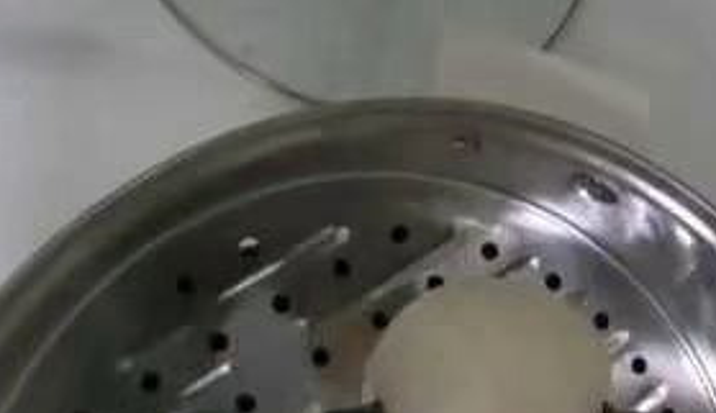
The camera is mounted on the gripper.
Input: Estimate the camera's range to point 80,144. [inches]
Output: 17.2
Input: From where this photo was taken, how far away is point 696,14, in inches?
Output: 20.0
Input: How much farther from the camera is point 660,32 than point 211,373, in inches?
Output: 8.3
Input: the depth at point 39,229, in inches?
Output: 16.9
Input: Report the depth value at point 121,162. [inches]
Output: 17.2
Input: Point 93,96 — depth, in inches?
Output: 17.5
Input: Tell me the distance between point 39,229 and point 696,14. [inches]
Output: 15.6
